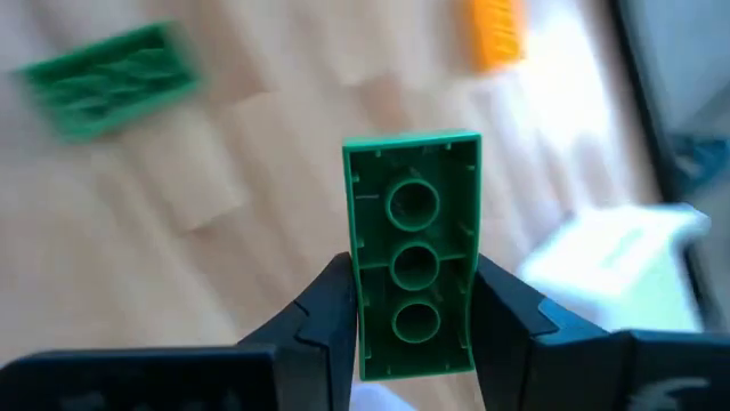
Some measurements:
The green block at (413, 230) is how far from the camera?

3.4 inches

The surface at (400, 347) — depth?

3.9 inches

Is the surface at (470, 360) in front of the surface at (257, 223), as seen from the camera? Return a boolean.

True

